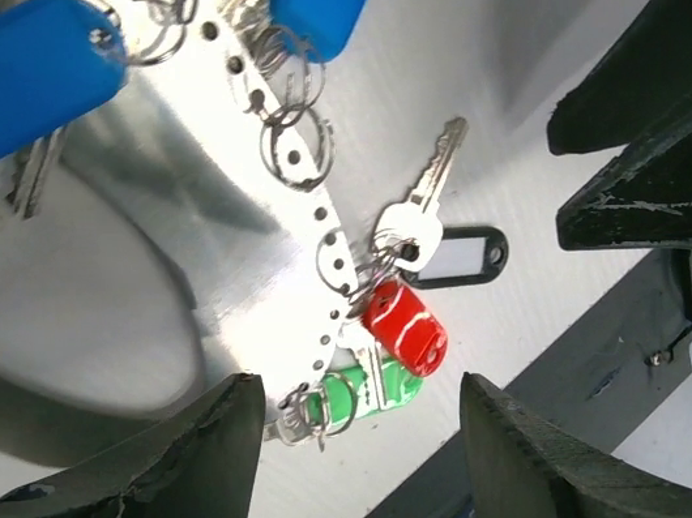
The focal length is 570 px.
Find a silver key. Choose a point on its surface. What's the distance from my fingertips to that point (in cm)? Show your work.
Where the fingertips would meet: pixel (360, 385), depth ≈ 14.9 cm
Silver key: pixel (409, 223), depth ≈ 19.5 cm
Ahead = object depth - fingertip depth = 19.5 - 14.9 = 4.6 cm
Right of the fingertips ≈ 1.6 cm
Down from the fingertips ≈ -5.0 cm
Total distance = √(ahead² + right² + down²) = √(4.6² + 1.6² + (-5.0)²) = 7.0 cm
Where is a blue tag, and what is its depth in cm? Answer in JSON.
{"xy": [13, 77], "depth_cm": 11.2}
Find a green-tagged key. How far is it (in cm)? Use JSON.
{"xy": [401, 381], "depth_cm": 22.2}
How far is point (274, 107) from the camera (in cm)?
15.3
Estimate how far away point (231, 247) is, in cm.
16.5
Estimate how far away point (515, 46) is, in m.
0.19
